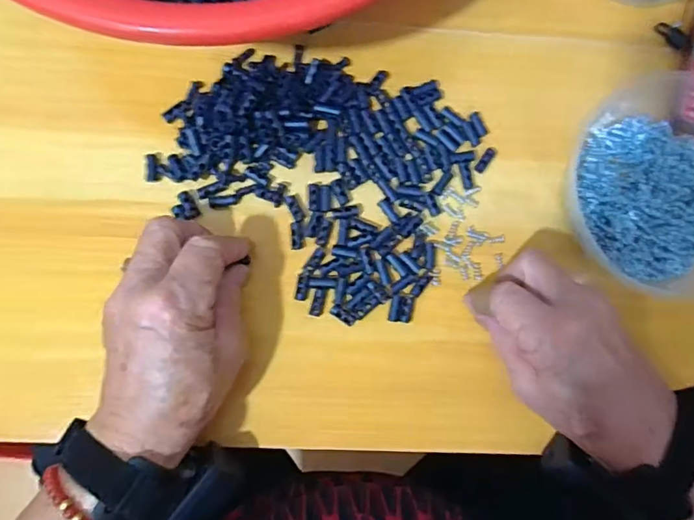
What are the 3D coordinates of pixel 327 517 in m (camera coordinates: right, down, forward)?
(-0.013, 0.178, 0.364)

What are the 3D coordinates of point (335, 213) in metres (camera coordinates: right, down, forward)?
(-0.007, -0.032, 0.361)

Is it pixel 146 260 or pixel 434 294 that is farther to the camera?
pixel 434 294

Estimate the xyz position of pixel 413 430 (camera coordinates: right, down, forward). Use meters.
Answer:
(0.047, 0.118, 0.357)

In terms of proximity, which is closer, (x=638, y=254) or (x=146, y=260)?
(x=146, y=260)

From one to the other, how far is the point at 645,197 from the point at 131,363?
34.6cm

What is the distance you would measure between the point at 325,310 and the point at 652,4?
1.081 feet

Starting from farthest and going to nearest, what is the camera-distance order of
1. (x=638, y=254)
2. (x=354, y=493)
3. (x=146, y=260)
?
(x=354, y=493) → (x=638, y=254) → (x=146, y=260)

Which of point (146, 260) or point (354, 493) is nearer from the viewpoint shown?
point (146, 260)

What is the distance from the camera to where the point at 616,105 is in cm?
36.1

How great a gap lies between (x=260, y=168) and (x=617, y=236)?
251 millimetres

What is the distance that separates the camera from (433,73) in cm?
37.4

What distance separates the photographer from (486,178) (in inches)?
14.38

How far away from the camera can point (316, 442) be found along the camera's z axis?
35.4 cm

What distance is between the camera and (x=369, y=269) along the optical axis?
356 mm

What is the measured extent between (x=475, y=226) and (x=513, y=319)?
0.304ft

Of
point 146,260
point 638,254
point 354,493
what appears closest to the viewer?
point 146,260

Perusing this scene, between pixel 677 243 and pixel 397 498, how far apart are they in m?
0.271

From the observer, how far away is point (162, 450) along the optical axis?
0.949 feet

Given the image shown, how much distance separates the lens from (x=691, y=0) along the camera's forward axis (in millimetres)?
376

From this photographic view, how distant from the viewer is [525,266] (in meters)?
0.308

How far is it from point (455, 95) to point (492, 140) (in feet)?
0.139

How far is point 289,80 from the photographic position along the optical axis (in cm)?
36.5
